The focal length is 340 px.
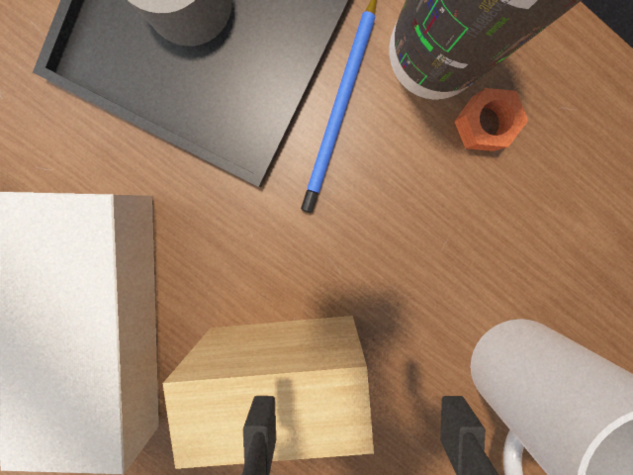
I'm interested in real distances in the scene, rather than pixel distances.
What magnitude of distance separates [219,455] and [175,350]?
3.53 inches

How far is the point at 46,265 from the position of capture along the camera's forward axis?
18.4cm

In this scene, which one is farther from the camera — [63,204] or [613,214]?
[613,214]

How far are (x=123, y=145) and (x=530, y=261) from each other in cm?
27.9

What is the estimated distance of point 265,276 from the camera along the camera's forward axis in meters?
0.228

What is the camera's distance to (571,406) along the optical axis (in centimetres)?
15.1

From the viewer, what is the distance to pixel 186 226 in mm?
225

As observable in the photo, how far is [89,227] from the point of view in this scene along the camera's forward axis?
0.181m

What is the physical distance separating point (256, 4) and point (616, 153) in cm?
24.6

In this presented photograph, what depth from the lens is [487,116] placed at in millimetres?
215

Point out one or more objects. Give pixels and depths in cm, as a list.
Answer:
- mug (556, 401): 15.8 cm
- block (281, 367): 16.6 cm
- nut (504, 113): 20.7 cm
- tray (200, 85): 21.2 cm
- pen (339, 107): 20.8 cm
- box (76, 332): 18.8 cm

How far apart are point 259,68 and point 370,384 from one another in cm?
22.1

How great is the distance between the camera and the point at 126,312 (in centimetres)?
19.5

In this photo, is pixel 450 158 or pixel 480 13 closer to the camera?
pixel 480 13

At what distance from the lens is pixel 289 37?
20.9 cm

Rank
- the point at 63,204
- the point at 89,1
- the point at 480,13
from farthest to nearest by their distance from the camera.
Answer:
the point at 89,1 > the point at 63,204 > the point at 480,13

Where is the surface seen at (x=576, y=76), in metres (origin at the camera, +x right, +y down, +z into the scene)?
(0.163, -0.101, 0.212)

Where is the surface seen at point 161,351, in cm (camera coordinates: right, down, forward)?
(-10.7, 7.9, 23.5)
